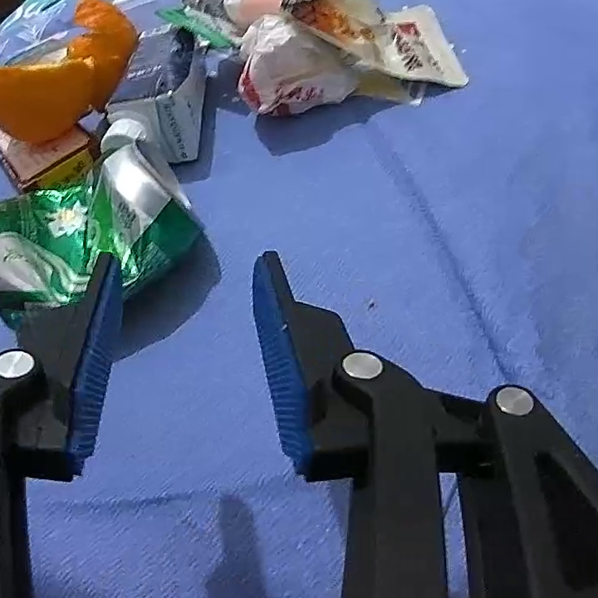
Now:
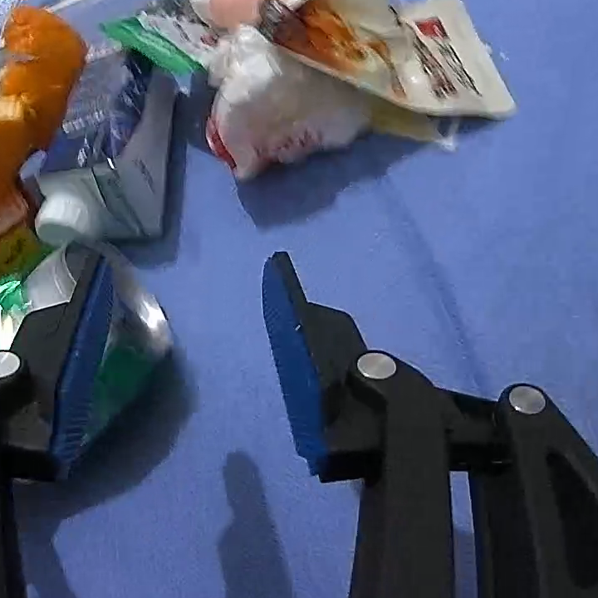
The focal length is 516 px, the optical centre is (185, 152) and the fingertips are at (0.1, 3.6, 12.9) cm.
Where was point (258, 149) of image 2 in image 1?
[277, 92]
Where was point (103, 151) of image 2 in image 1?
[162, 86]
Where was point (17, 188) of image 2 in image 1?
[78, 129]
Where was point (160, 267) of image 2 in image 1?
[196, 181]
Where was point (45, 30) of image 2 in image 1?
[108, 12]
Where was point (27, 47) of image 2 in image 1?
[94, 23]
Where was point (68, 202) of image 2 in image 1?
[132, 123]
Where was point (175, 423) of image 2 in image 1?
[203, 287]
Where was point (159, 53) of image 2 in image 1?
[202, 32]
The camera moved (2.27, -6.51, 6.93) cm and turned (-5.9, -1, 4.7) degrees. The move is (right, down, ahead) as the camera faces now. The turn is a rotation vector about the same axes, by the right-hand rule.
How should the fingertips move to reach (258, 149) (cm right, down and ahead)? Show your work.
In image 1: (277, 92)
Lens distortion: small
Without the rotation = (277, 92) rotated by (5.9, 1, -4.7) degrees = (281, 29)
Shift in y = 29 - 149 = -120 px
Pixels from centre = 29 - 152 = -123 px
Depth = (focal length * move down - pixels from centre * move ahead) / shift = (516 * (-6.51) - (-123) * 6.93) / (-120) = (-3359.16 - (-852.39)) / (-120) = -2506.77 / (-120) = 20.9 cm
Right of the camera = (x - centre x) * depth / focal length = (258 - 185) * 20.9 / 516 = 3.0 cm
Down from the camera = (y - centre y) * depth / focal length = (149 - 152) * 20.9 / 516 = -0.1 cm
Offset = (right, down, depth) - fingertips = (3.0, -0.1, 20.9) - (0.1, 3.6, 12.9) = (2.9, -3.7, 8.0) cm
Would closing now pinch that exact spot? no
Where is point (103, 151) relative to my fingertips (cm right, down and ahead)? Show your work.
In image 1: (162, 86)
Lens distortion: small
Without the rotation = (162, 86) rotated by (5.9, 1, -4.7) degrees = (163, 33)
Shift in y = 33 - 151 = -118 px
Pixels from centre = 33 - 152 = -119 px
Depth = (focal length * move down - pixels from centre * move ahead) / shift = (516 * (-6.51) - (-119) * 6.93) / (-118) = (-3359.16 - (-824.67)) / (-118) = -2534.49 / (-118) = 21.5 cm
Right of the camera = (x - centre x) * depth / focal length = (103 - 185) * 21.5 / 516 = -3.4 cm
Down from the camera = (y - centre y) * depth / focal length = (151 - 152) * 21.5 / 516 = 0.0 cm
Offset = (right, down, depth) - fingertips = (-3.4, 0.0, 21.5) - (0.1, 3.6, 12.9) = (-3.5, -3.6, 8.6) cm
Would closing now pinch that exact spot? no
